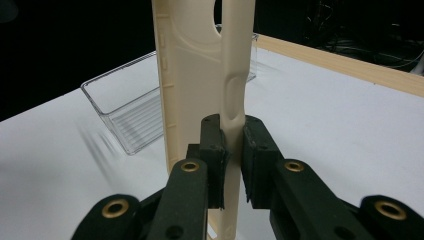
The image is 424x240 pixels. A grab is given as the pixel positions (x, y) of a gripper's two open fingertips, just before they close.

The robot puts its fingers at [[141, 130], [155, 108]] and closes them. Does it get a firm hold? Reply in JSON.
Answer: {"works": false, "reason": "finger_hits_object"}

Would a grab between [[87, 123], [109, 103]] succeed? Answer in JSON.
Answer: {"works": true}

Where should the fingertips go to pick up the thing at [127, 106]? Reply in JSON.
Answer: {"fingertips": [[100, 145], [124, 114]]}

